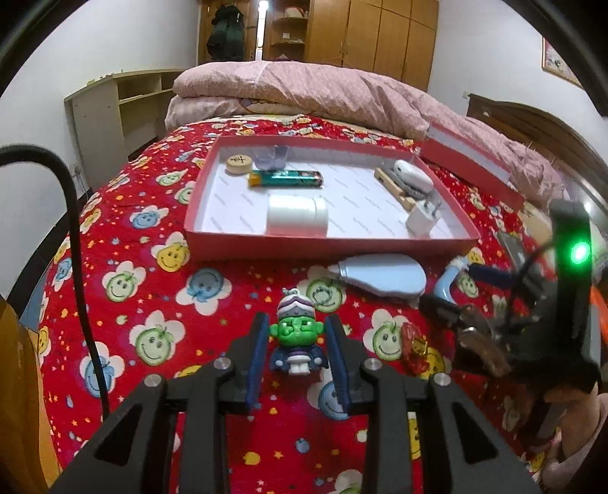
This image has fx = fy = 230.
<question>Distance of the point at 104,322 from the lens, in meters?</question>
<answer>The point at 104,322 sits about 0.124 meters away.</answer>
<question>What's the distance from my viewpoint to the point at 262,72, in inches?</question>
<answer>23.4 inches or so.</answer>
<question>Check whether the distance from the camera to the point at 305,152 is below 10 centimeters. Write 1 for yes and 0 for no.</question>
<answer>0</answer>
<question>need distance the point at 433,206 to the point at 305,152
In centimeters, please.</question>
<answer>My estimate is 17.0 centimeters.</answer>
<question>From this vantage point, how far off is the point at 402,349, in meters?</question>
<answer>0.141 meters.</answer>
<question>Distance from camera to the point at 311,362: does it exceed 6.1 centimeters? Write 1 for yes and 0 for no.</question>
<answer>1</answer>
